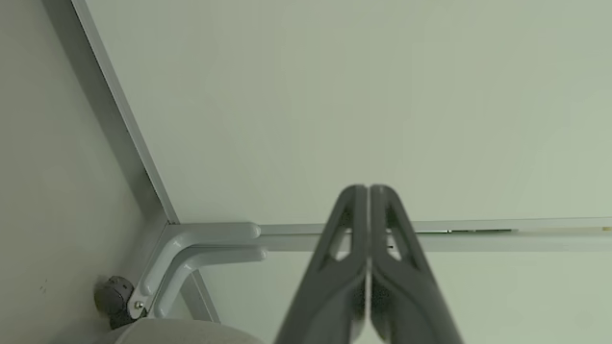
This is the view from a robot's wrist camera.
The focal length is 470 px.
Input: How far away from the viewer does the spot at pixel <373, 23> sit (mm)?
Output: 648 mm
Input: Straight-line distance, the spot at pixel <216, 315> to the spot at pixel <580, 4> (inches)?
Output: 38.4 in
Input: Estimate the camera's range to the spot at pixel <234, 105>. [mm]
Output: 763 mm
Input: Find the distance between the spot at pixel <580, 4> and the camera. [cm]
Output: 58.5 cm
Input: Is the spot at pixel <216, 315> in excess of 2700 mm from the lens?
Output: no
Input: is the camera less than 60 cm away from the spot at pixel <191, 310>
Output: no
